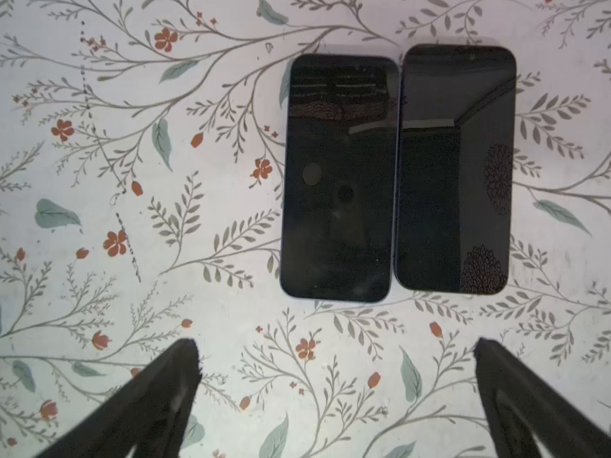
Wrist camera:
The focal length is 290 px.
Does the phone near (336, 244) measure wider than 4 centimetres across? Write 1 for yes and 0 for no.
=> 1
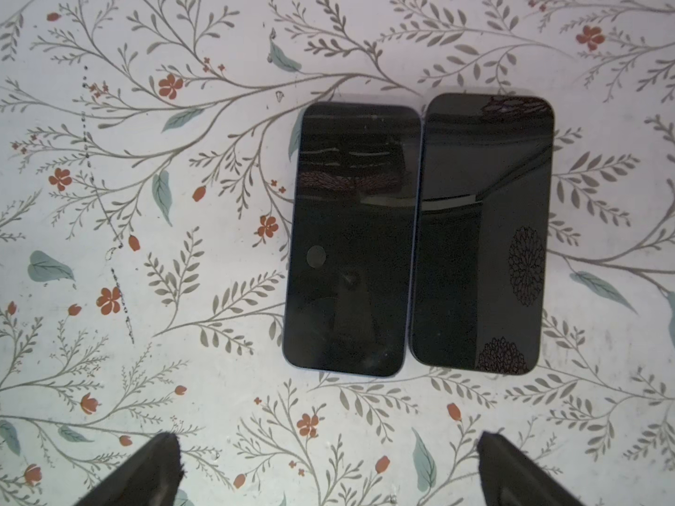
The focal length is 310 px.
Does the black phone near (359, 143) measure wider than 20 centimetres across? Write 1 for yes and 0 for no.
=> 0
